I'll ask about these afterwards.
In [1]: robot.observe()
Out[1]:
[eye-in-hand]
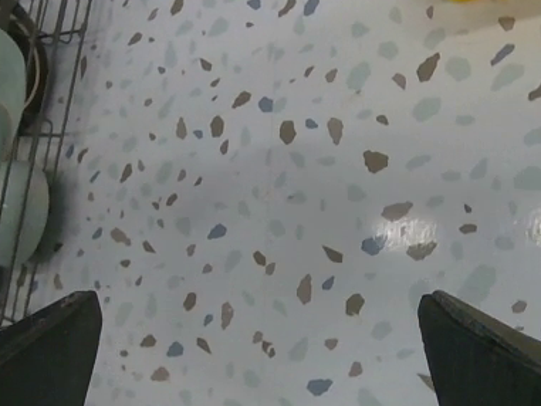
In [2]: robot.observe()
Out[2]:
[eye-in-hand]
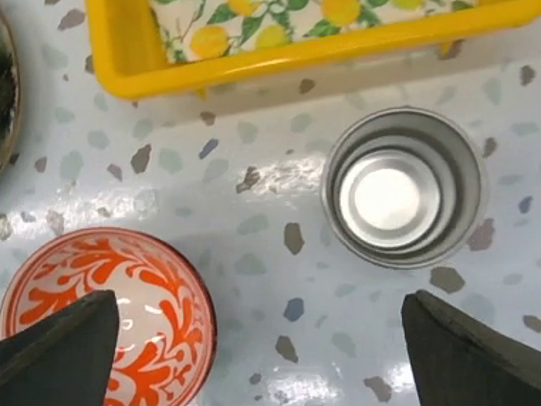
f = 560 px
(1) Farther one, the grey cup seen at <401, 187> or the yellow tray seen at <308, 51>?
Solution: the grey cup
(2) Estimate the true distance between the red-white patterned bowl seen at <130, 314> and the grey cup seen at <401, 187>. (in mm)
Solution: 184 millimeters
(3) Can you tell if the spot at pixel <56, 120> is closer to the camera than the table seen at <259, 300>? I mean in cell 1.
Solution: no
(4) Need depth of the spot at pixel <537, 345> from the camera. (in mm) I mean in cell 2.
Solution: 335 millimeters
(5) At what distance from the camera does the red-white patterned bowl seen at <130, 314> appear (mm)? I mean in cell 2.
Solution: 337 millimeters
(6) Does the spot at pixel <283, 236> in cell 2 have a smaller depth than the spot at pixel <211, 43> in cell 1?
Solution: yes
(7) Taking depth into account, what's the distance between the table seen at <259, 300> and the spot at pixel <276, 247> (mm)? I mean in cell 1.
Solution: 41 millimeters
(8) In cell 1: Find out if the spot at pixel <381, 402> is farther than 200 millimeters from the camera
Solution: yes
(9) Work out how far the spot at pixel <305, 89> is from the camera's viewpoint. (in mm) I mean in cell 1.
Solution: 424 millimeters
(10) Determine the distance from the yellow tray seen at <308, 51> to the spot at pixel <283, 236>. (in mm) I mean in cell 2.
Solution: 117 millimeters
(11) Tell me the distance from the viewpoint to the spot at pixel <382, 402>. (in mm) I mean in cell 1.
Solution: 346 millimeters
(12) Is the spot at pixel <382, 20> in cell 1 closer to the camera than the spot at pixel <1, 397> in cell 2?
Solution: no
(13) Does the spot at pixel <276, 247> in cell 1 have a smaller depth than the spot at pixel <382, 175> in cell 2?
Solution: no
